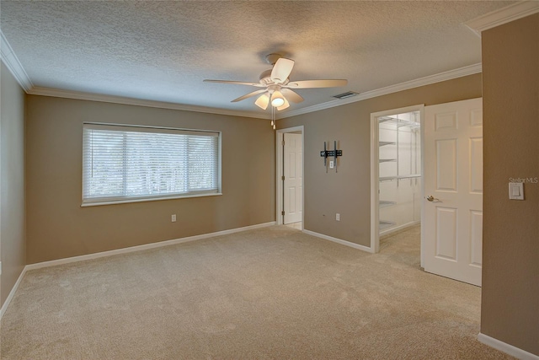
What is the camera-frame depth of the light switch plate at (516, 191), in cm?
183.9
